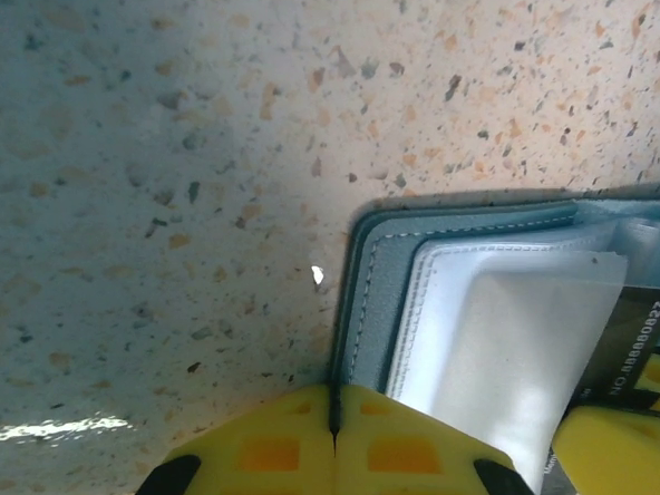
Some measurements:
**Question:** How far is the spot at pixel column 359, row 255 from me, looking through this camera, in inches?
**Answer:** Roughly 3.1 in from the viewpoint.

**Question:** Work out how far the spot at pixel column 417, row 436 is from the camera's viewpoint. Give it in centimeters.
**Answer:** About 6.8 cm from the camera.

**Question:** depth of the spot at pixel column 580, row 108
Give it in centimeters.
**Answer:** Depth: 9.1 cm.

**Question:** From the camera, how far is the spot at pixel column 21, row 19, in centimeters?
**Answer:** Approximately 4.5 cm.

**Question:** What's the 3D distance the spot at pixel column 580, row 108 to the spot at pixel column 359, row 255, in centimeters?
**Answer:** That's roughly 5.7 cm.

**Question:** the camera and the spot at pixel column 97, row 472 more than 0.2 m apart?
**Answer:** no

